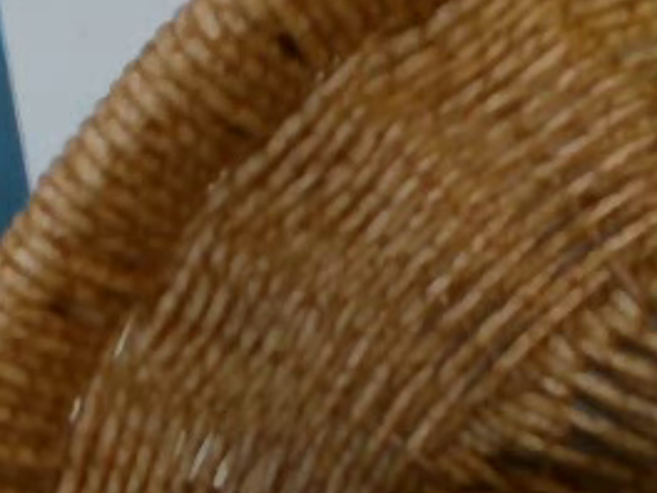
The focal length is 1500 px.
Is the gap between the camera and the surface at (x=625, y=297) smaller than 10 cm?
No
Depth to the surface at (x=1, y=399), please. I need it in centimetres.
~17.9 cm
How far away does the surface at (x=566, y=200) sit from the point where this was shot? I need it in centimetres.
~20.6 cm
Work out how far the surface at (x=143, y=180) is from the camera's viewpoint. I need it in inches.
~6.9 in
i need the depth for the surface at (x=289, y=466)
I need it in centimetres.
~21.5 cm
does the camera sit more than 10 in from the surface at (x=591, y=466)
No
